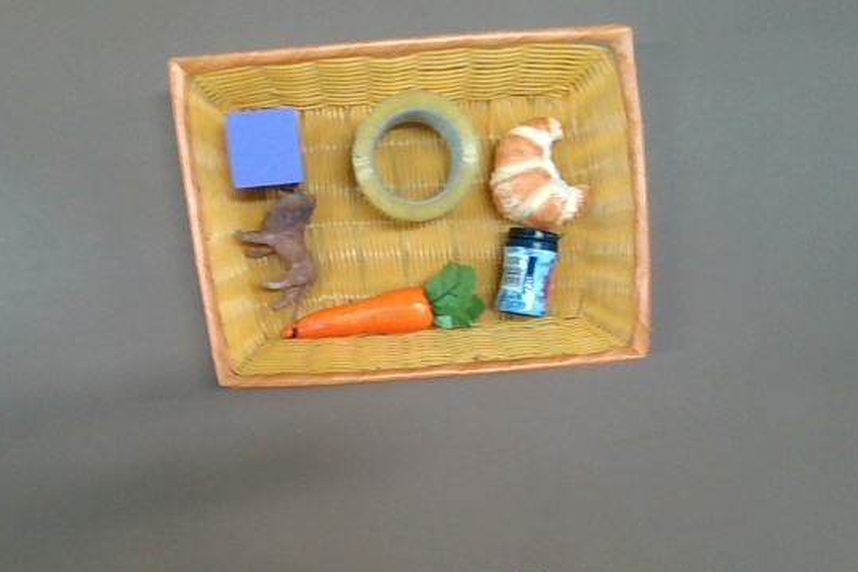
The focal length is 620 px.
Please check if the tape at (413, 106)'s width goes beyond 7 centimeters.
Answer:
Yes
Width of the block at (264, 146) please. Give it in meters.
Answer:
0.059 meters or so.
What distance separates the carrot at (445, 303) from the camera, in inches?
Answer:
It's about 22.7 inches away.
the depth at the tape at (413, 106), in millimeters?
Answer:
It's 534 millimeters away.
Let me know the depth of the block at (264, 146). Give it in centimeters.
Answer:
About 51.7 centimeters from the camera.
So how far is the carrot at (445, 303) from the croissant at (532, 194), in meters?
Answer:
Around 0.123 meters.
